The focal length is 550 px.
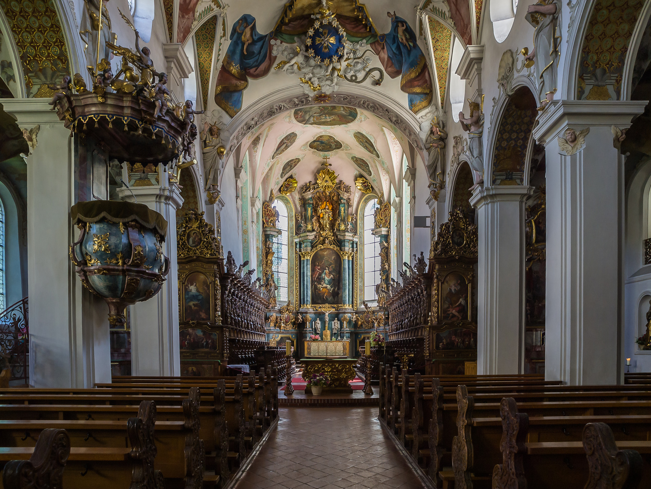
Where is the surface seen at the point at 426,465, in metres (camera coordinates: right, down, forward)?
(1.05, 2.27, 5.62)

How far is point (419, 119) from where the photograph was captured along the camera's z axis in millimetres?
14500

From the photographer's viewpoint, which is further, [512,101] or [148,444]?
[512,101]

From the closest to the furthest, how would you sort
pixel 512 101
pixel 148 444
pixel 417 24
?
pixel 148 444, pixel 512 101, pixel 417 24

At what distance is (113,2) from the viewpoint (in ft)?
24.9

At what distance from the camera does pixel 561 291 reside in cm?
635

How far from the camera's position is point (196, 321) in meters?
12.0

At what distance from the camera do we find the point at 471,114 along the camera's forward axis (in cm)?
1030

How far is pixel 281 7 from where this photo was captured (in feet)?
44.4

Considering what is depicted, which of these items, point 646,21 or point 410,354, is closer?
point 646,21

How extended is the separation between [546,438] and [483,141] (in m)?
7.20

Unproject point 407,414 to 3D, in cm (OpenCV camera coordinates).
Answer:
(100, 207, 662)

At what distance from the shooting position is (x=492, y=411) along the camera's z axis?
14.5ft

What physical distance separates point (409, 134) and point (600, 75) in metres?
8.78

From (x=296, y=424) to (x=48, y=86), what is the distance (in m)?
5.89

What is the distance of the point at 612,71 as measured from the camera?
6.33m

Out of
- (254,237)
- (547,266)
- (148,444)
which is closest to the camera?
(148,444)

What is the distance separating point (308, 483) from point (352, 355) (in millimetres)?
19817

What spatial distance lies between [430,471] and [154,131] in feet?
14.7

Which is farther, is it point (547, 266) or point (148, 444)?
point (547, 266)

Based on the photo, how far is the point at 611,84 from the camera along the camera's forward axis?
6.33m

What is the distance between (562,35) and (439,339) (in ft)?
22.4

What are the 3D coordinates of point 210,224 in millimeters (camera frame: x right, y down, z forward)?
(-2710, -474, 12852)
